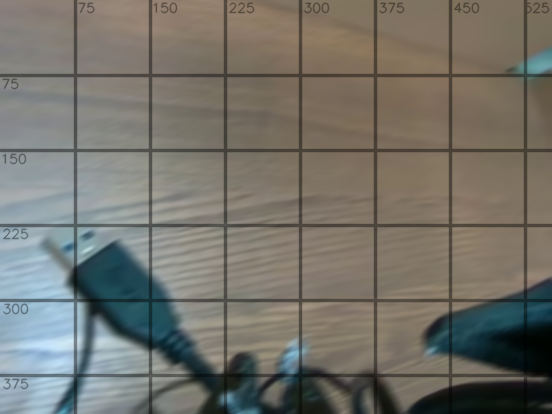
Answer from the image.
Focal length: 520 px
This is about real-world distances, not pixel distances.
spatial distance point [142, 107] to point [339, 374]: 13.2 inches
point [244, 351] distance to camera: 18.9 inches
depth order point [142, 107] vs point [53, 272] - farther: point [142, 107]
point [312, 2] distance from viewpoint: 26.1 inches
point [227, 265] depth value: 19.6 inches
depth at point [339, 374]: 20.9 inches
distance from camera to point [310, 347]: 20.5 inches
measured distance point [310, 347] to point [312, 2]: 17.0 inches
